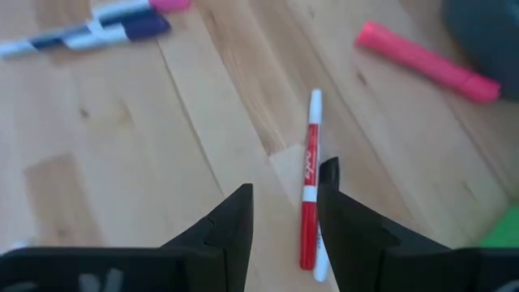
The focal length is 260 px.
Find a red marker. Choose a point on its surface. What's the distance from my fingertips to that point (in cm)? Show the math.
Where the fingertips would meet: pixel (286, 192), depth ≈ 10.9 cm
Red marker: pixel (309, 220), depth ≈ 19.0 cm
Ahead = object depth − fingertip depth = 19.0 − 10.9 = 8.1 cm
Right of the fingertips ≈ 2.5 cm
Down from the fingertips ≈ 3.4 cm
Distance = √(ahead² + right² + down²) = √(8.1² + 2.5² + 3.4²) = 9.1 cm
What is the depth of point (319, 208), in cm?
10.1
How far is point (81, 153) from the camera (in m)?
0.202
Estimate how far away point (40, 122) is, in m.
0.208
